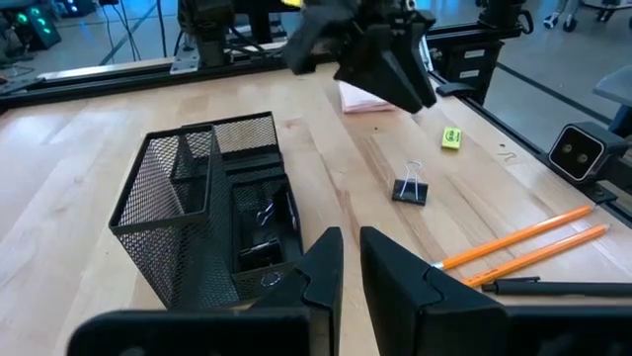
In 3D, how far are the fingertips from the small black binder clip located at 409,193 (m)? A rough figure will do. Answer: about 0.23 m
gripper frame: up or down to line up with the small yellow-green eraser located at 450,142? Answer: down
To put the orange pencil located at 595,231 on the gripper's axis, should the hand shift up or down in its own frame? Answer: down
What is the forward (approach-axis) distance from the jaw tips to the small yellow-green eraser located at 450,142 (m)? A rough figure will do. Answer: about 0.28 m
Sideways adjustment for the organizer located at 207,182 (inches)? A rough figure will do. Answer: left: 3 in
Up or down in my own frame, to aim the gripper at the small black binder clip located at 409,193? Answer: down
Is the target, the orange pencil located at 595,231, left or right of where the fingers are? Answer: right
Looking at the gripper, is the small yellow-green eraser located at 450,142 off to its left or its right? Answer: right
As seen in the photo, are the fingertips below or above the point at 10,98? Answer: below
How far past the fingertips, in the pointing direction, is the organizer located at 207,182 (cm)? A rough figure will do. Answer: about 10 cm
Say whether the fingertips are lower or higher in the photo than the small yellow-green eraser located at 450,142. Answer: lower
